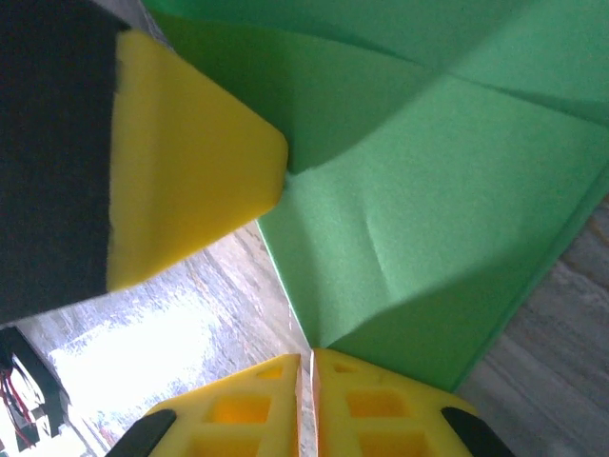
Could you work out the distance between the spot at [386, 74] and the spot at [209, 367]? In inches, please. 4.3 in
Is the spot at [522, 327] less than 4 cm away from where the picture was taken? no
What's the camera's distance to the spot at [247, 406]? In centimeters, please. The depth is 7.2 cm.
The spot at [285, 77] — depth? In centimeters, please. The spot at [285, 77] sits about 7.4 cm away.
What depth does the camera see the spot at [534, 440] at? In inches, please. I'd estimate 2.6 in.
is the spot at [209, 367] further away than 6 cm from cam yes
